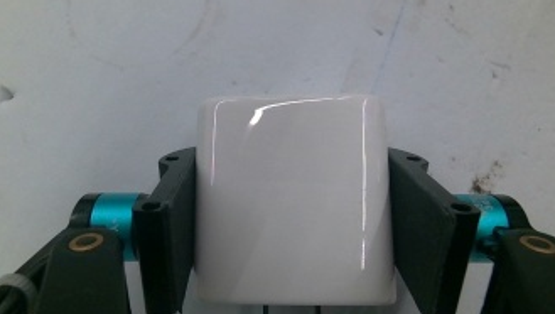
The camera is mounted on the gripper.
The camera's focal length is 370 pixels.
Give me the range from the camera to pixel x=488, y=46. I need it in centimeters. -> I'd estimate 12.5 cm.
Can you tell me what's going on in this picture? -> A two-fingered gripper is closed around a glossy, pale block with rounded corners. Behind it is a light surface with scuffs, faint marks and a few dark specks. The gripper's arms come in from both lower corners.
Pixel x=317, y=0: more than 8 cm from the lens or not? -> yep
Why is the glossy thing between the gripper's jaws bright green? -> It isn't green; it's white.
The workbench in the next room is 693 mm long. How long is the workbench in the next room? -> The workbench in the next room is 693 mm long.
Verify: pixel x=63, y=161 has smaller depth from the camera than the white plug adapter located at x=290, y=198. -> nope
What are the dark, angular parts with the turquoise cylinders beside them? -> They are the fingers and linkages of a gripper.
